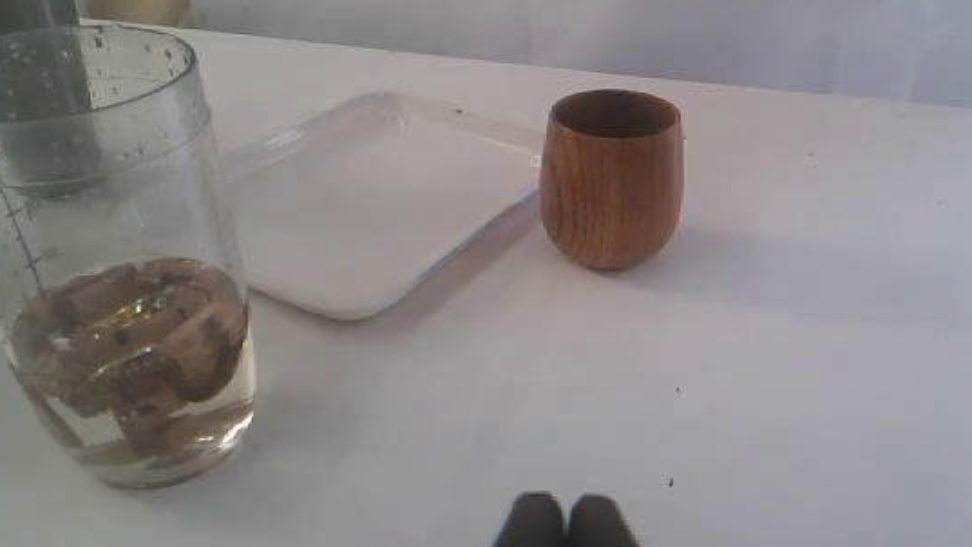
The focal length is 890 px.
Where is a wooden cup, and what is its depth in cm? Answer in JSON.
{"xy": [610, 180], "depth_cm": 43.4}
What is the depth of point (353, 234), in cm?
49.5
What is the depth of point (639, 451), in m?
0.360
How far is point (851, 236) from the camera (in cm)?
51.3
